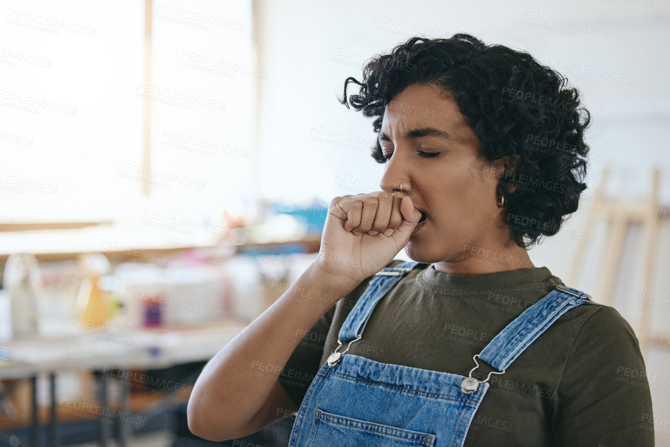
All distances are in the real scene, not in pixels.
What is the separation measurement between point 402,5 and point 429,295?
2.29 meters

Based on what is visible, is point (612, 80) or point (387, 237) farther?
point (612, 80)

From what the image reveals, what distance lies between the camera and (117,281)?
2686 millimetres

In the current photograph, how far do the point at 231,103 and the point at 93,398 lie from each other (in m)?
2.22

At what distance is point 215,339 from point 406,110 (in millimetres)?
1737

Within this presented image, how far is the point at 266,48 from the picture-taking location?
4.25 metres

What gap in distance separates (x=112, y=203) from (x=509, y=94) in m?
3.21

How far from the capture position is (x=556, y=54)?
230cm

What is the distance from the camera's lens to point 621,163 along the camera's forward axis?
2.18m

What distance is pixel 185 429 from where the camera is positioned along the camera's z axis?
1746 mm

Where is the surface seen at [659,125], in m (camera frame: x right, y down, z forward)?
(1.18, -0.36, 2.08)

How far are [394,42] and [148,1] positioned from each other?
184cm

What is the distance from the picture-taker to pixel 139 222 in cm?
359

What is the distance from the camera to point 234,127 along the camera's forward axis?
429 centimetres

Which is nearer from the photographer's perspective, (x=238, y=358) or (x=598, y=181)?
(x=238, y=358)

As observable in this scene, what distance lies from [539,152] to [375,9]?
2.45 metres

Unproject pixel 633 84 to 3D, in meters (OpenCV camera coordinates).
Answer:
(1.12, -0.52, 2.13)

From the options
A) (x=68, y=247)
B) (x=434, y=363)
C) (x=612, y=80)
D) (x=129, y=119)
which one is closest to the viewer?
(x=434, y=363)

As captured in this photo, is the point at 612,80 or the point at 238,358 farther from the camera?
the point at 612,80

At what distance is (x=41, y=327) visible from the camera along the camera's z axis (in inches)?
95.6

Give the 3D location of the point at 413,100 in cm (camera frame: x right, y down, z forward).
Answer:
(14, -22, 100)

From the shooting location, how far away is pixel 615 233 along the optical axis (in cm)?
214

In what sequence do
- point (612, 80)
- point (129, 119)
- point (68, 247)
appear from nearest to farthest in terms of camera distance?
point (612, 80), point (68, 247), point (129, 119)
